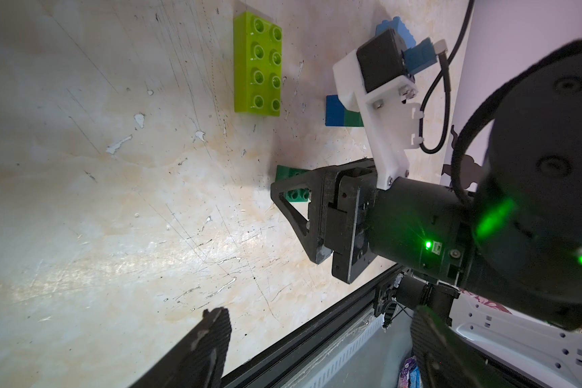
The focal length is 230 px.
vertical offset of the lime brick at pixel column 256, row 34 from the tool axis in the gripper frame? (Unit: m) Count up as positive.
0.111

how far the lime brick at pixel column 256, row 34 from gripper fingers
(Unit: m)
0.177

